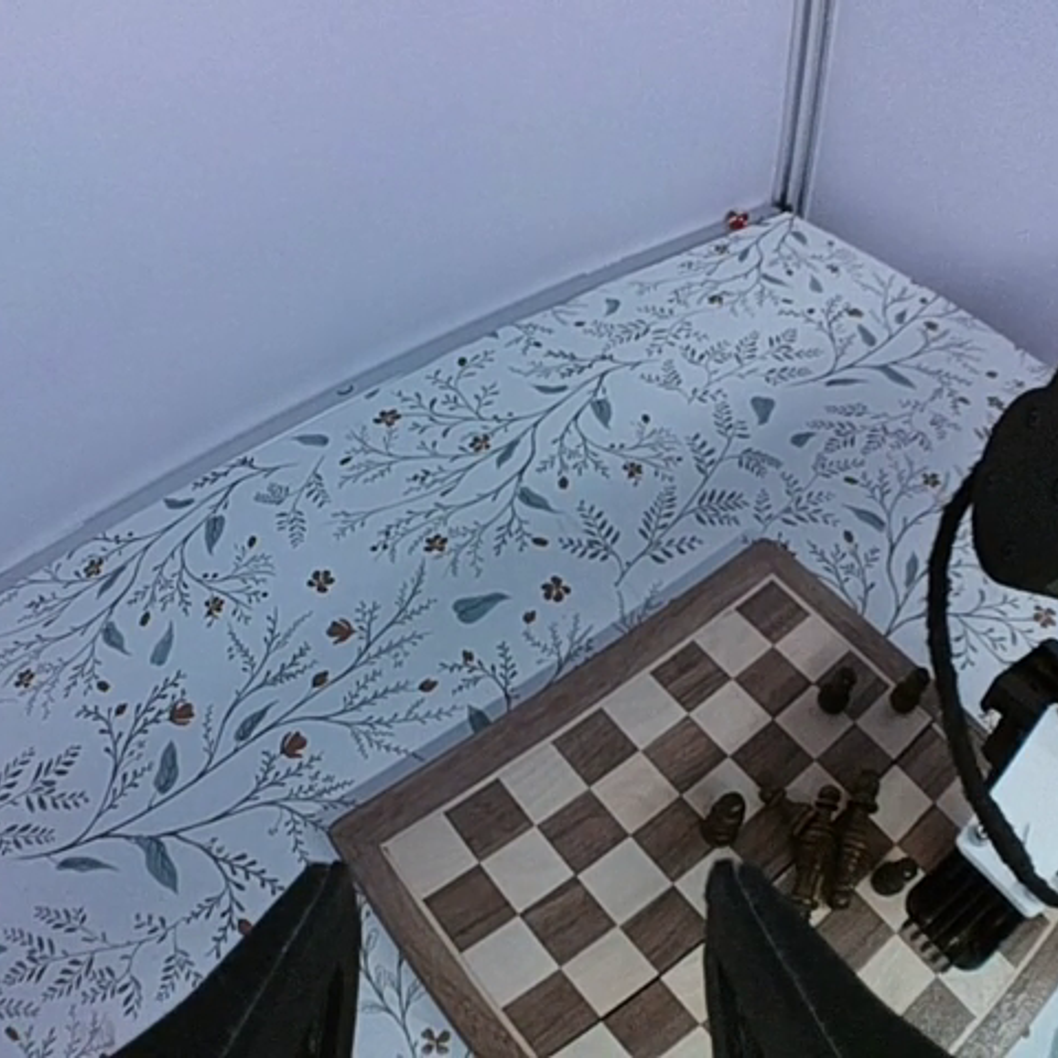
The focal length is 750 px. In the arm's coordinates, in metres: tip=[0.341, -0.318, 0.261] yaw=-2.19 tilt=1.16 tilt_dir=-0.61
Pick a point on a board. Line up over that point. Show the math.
Board: at (532, 869)
Spot straight below the gripper: (547, 1007)
Error right in the picture ≈ -0.007 m
Error up in the picture ≈ 0.063 m
Picture right, in the arm's axes = (cos(yaw), sin(yaw)) = (cos(-2.19), sin(-2.19)) = (-0.580, -0.814)
Picture up, in the arm's axes = (-sin(yaw), cos(yaw)) = (0.814, -0.580)
Move = error right × picture right + error up × picture up = -0.007 × (-0.580, -0.814) + 0.063 × (0.814, -0.580) = (0.055, -0.031) m
New position = tip + move = (0.341, -0.318) + (0.055, -0.031) = (0.396, -0.349) m
Length of the move = √(0.055² + (-0.031)²) = 0.063 m
Already lined up (within 0.02 m)? 0.063 ≥ 0.02, so no
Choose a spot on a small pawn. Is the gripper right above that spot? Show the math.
Small pawn: at (719, 827)
Spot straight below the gripper: (547, 1007)
Error right in the picture ≈ 0.076 m
Error up in the picture ≈ 0.075 m
Picture right, in the arm's axes = (cos(yaw), sin(yaw)) = (cos(-2.19), sin(-2.19)) = (-0.580, -0.814)
Picture up, in the arm's axes = (-sin(yaw), cos(yaw)) = (0.814, -0.580)
Move = error right × picture right + error up × picture up = 0.076 × (-0.580, -0.814) + 0.075 × (0.814, -0.580) = (0.017, -0.105) m
New position = tip + move = (0.341, -0.318) + (0.017, -0.105) = (0.358, -0.423) m
Length of the move = √(0.017² + (-0.105)²) = 0.106 m
Lined up (within 0.02 m)? 0.106 ≥ 0.02, so no
